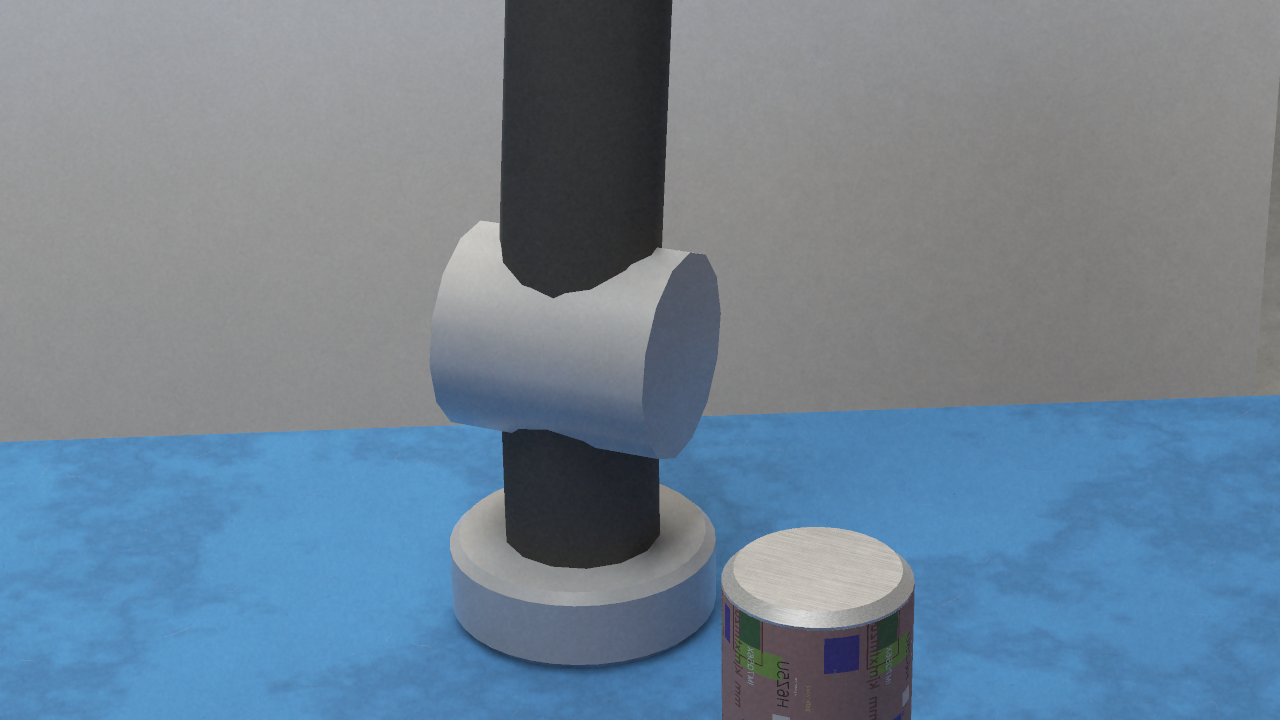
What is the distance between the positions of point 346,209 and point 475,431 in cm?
30.0

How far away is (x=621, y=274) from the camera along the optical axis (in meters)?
1.169

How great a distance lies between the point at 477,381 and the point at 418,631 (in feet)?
0.397

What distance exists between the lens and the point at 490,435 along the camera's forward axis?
1.398 m

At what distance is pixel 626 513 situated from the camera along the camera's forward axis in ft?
3.977

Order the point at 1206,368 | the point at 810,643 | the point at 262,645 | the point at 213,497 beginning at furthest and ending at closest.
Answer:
the point at 1206,368 → the point at 213,497 → the point at 262,645 → the point at 810,643

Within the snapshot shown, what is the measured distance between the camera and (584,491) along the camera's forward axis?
47.26 inches

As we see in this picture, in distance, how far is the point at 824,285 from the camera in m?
1.700

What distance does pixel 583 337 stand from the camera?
116.2 cm

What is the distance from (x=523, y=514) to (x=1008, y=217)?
1.814 ft

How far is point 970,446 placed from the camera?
1381 mm

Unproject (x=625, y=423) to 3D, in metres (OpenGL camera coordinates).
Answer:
(-0.006, -0.024, -1.167)

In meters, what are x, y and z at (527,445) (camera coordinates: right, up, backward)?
(-0.044, -0.034, -1.200)

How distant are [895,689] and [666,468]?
34.5cm

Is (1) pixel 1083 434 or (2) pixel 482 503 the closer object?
(2) pixel 482 503

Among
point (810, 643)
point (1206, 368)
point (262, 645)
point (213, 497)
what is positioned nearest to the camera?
point (810, 643)

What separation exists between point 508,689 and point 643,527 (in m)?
0.085

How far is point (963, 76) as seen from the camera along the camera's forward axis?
165.0cm

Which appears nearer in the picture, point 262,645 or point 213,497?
point 262,645

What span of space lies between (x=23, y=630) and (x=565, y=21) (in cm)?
34.6

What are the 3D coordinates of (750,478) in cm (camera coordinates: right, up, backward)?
(4.9, -5.3, -135.7)

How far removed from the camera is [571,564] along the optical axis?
3.989 ft

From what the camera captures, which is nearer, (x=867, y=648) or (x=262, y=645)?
(x=867, y=648)
